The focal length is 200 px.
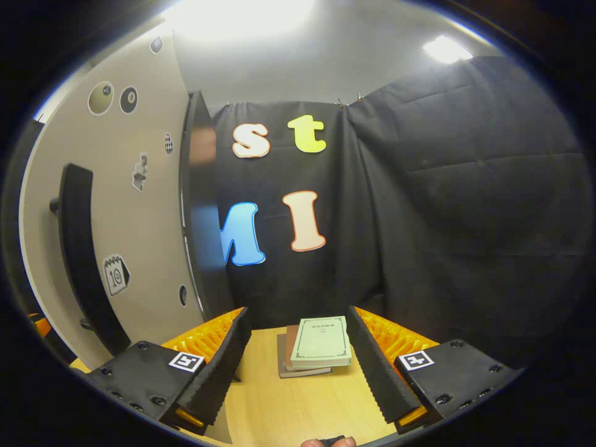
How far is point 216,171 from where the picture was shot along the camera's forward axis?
0.82 metres

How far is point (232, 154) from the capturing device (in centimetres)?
84.7

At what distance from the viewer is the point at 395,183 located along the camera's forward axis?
774 mm

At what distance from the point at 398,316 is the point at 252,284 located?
686mm

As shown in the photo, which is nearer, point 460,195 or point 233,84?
point 460,195

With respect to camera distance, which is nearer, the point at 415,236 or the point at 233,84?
the point at 415,236

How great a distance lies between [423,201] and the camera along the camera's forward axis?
663 mm

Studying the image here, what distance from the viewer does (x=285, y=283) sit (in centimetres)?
84.7

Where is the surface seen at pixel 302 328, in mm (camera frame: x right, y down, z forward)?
(16, 402, 590)

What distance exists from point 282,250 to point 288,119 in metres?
0.79

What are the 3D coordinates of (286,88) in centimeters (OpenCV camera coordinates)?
(-7.3, -97.9, 99.3)

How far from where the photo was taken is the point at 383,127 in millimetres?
788

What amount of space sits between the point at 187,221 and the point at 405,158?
819mm

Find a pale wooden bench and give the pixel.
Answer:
(302, 404)

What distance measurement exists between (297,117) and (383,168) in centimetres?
57.2

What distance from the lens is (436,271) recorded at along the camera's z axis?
61.8 centimetres

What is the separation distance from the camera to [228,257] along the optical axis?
792 millimetres

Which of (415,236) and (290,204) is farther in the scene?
(290,204)
